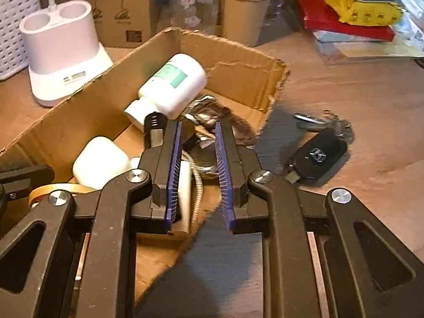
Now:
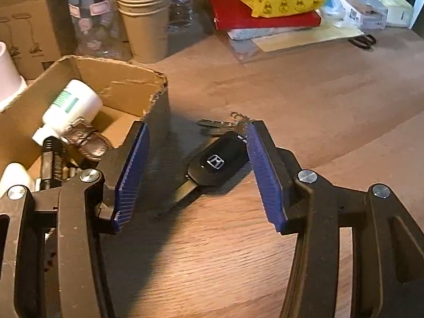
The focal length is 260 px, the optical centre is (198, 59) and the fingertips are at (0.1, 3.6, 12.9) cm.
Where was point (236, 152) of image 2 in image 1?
[335, 148]
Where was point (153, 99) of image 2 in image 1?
[280, 87]
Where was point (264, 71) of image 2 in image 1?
[347, 76]
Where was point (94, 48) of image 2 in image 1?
[192, 25]
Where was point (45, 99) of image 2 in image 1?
[143, 71]
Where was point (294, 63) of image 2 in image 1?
[372, 73]
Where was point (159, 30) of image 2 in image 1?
[259, 18]
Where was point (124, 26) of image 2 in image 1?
[222, 8]
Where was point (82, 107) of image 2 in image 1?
[191, 85]
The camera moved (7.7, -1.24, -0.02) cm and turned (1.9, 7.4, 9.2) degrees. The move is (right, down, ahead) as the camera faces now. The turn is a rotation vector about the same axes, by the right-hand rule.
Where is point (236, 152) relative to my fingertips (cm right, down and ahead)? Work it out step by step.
In image 1: (335, 148)
Lens distortion: too large to triangulate
Depth by eye ≈ 21.9 cm
Right of the camera ≈ 3.4 cm
Down from the camera ≈ 8.4 cm
Offset = (right, down, depth) − fingertips = (3.4, 8.4, 21.9) − (0.1, 3.6, 12.9) = (3.3, 4.8, 9.0) cm
Between the fingers? no
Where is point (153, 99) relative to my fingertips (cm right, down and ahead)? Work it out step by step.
In image 1: (280, 87)
Lens distortion: small
Without the rotation = (280, 87) rotated by (-1.9, -7.4, -9.2) degrees = (249, 84)
Parallax in x = 249 − 153 = 96 px
Pixels from centre = 249 − 198 = 51 px
Depth = (focal length × move right − pixels from centre × move ahead) / parallax = (260 × 7.7 − 51 × (-0.02)) / 96 = (2002 − (-1.02)) / 96 = 2003.02 / 96 = 20.9 cm
Right of the camera = (x − centre x) × depth / focal length = (153 − 198) × 20.9 / 260 = -3.6 cm
Down from the camera = (y − centre y) × depth / focal length = (99 − 59) × 20.9 / 260 = 3.2 cm
Offset = (right, down, depth) − fingertips = (-3.6, 3.2, 20.9) − (0.1, 3.6, 12.9) = (-3.7, -0.4, 8.0) cm
Between the fingers? no
